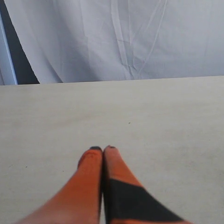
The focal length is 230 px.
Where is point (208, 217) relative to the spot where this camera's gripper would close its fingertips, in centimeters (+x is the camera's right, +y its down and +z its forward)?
(12.7, 10.7, 18.7)

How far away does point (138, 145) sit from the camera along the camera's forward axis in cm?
43.1

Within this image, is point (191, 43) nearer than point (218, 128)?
No

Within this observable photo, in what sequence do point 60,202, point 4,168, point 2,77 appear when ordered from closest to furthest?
point 60,202 → point 4,168 → point 2,77

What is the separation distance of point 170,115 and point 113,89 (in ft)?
0.616

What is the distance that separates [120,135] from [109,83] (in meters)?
0.253

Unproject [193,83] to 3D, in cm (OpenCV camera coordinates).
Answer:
(23.0, -8.2, 66.7)

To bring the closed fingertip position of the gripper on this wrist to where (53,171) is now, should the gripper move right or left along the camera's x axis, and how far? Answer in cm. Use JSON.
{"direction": "left", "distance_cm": 9.1}

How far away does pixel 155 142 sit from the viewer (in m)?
0.437

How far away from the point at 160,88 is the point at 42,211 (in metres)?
0.604

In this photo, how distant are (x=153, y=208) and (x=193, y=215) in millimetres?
279

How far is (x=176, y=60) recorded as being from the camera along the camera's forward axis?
80.6 cm

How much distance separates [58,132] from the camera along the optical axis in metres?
0.469

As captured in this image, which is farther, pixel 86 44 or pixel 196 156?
pixel 86 44

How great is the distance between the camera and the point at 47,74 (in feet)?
2.651

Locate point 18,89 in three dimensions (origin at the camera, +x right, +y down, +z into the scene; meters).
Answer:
(-0.271, -0.064, 0.655)

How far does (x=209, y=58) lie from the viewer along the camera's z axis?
80.4cm

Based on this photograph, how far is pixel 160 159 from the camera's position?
1.308 feet

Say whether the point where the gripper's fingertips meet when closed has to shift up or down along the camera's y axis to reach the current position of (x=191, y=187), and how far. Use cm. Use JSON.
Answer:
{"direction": "down", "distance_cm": 8.3}

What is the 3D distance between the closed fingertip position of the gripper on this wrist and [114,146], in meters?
0.312

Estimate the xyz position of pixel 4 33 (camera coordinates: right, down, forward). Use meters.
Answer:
(-0.402, -0.293, 0.840)

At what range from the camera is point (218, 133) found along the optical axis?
1.513 feet

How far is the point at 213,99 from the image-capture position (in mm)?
582

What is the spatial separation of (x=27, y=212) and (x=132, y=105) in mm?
332

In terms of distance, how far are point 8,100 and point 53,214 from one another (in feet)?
1.961

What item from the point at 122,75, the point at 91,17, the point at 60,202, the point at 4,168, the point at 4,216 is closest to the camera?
the point at 60,202
